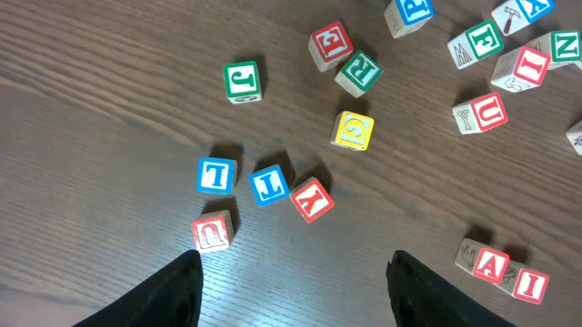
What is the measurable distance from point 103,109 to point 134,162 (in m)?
0.06

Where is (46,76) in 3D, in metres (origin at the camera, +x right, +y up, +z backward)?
(-0.240, 0.085, -0.284)

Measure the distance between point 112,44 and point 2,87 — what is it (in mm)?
112

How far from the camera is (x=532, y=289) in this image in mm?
280

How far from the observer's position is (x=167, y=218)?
29.3 cm

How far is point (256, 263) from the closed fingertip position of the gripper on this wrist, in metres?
0.22

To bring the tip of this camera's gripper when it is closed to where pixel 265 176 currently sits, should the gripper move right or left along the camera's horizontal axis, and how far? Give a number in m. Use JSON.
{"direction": "left", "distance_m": 0.024}

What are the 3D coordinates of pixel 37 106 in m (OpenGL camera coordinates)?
(-0.249, 0.055, -0.284)

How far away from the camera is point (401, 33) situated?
288mm

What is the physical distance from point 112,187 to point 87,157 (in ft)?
0.12

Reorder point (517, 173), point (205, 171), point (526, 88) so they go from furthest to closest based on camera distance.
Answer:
point (517, 173) → point (526, 88) → point (205, 171)

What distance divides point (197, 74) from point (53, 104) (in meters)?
0.14

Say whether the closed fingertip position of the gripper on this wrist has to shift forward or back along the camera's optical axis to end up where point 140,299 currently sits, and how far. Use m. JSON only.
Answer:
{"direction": "back", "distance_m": 0.033}

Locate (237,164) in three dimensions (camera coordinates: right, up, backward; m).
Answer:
(-0.055, -0.001, -0.294)

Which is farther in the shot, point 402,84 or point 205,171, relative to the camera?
point 402,84

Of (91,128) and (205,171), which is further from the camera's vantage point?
(91,128)

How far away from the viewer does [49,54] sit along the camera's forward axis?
284 mm

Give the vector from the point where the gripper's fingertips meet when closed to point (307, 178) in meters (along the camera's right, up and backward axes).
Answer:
(0.015, 0.019, -0.202)

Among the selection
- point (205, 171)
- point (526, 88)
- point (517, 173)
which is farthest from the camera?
point (517, 173)

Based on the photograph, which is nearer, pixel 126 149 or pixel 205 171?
pixel 205 171

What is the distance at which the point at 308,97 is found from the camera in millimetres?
295

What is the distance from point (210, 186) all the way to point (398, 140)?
7.48 inches

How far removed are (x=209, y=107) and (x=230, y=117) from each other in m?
0.02

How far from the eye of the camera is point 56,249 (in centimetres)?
29.0

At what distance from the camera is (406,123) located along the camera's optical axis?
30.0 cm

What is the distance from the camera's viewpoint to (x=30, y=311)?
29.1 centimetres

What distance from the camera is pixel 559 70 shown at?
30.5cm
